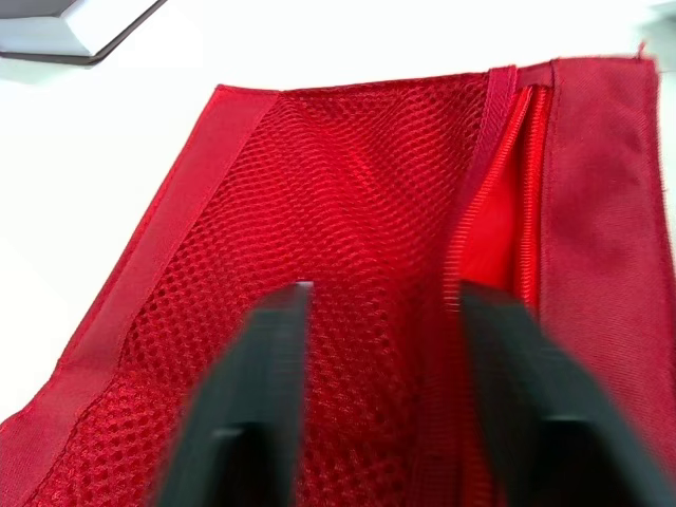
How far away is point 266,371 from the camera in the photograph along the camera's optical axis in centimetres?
6.6

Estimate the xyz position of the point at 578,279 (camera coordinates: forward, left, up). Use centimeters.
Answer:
(9.8, -5.6, -0.5)

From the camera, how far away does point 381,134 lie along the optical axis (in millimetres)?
147

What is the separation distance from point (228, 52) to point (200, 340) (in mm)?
204

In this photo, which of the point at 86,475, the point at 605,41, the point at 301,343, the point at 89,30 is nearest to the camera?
the point at 301,343

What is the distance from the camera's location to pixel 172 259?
0.458 feet

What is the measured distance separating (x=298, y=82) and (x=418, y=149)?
0.104 m

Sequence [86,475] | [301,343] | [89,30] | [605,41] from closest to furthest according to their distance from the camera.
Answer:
[301,343] < [86,475] < [605,41] < [89,30]

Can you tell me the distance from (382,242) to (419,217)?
0.043ft

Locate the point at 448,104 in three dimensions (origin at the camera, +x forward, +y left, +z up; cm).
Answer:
(14.0, -3.6, 5.1)

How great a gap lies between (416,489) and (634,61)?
0.136 m

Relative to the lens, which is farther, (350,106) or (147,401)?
(350,106)

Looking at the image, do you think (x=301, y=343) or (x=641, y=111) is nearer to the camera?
(x=301, y=343)

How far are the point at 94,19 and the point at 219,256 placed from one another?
0.943 feet

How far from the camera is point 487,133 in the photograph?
12.5 centimetres

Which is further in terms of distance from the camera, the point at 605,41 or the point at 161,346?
the point at 605,41

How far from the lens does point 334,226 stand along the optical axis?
0.130m

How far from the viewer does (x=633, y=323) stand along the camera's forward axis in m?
0.091

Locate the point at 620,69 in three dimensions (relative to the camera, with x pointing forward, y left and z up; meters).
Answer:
(0.125, -0.085, 0.057)

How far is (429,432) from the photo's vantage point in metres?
0.087

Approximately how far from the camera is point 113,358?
0.402ft

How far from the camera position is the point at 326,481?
0.291 feet
